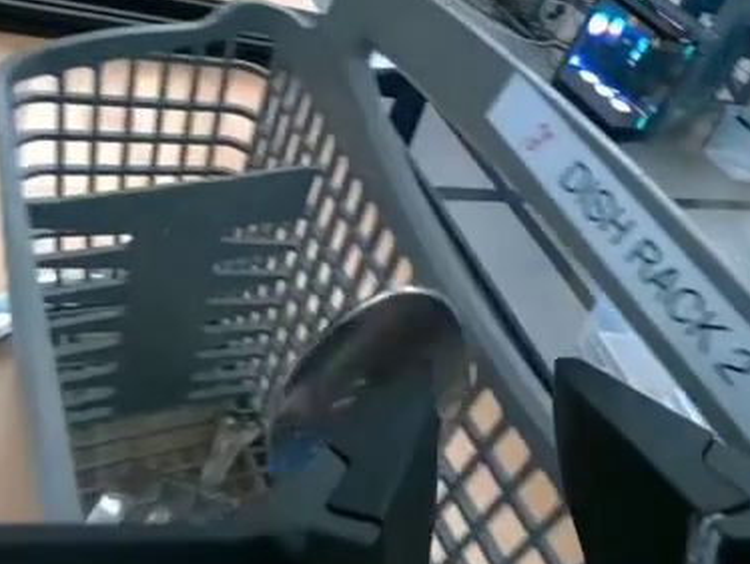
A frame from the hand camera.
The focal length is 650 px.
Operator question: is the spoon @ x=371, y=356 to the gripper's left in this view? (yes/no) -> yes
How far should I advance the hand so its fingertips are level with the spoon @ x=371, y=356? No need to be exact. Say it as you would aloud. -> two centimetres
